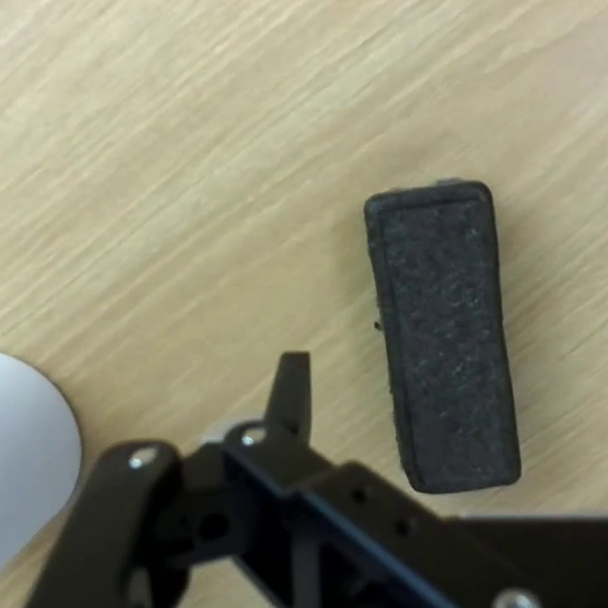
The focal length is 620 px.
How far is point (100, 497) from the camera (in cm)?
9.7
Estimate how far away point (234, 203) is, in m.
0.26
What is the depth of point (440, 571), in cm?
7.4
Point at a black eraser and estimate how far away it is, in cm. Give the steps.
Location: (431, 225)
Endpoints: (426, 187), (462, 490)
Size in the image = √((462 - 426)² + (490 - 187)²) = 305 px
Real size ≈ 12.4 cm
Distance = focal length × real size / size in the image = 620 × 12.4 / 305 = 25.2 cm
